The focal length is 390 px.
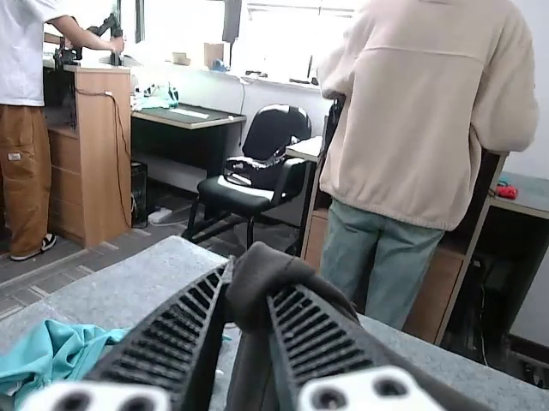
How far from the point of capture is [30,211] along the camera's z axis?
5.980 feet

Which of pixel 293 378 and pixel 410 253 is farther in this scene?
pixel 410 253

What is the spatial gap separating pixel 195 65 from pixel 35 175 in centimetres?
131.5

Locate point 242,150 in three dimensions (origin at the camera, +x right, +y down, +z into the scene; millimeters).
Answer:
(-149, -330, 2495)

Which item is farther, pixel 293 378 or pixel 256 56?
pixel 256 56

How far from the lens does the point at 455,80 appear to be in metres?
0.916

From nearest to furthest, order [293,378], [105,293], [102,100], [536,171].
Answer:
[293,378]
[105,293]
[536,171]
[102,100]

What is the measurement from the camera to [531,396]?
521 mm

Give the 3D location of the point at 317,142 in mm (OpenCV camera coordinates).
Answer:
(269, -305, 2010)

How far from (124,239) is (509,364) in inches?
78.85

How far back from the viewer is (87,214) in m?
1.980

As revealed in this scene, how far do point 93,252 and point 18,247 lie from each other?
1.104ft

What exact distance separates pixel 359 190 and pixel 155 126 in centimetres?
174.9

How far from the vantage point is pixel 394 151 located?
1.007 metres

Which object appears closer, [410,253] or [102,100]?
[410,253]

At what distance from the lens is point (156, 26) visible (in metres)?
2.777

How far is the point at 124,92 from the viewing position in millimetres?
2002

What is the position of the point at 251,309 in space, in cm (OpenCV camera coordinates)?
(-0.4, 3.2, 11.5)

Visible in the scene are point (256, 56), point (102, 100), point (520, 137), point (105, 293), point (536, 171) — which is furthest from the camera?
point (256, 56)

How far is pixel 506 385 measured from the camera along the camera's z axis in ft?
1.755

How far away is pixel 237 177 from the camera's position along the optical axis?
2.158m

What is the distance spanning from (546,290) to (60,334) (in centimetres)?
189.1

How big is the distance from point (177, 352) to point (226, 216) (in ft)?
7.728
